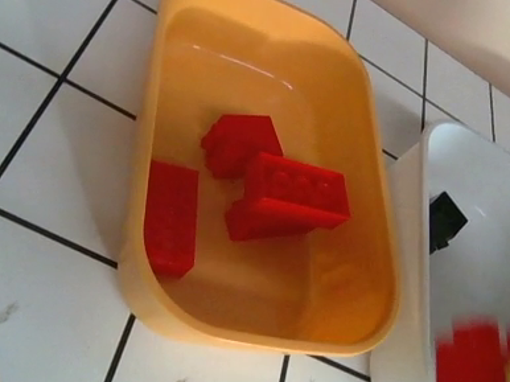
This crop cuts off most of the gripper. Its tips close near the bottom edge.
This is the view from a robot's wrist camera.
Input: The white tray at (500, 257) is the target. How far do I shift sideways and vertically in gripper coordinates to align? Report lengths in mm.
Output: It's 221 mm to the right and 193 mm down.
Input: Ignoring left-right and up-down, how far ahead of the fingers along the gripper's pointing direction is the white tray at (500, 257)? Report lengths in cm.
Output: 31.4 cm more.
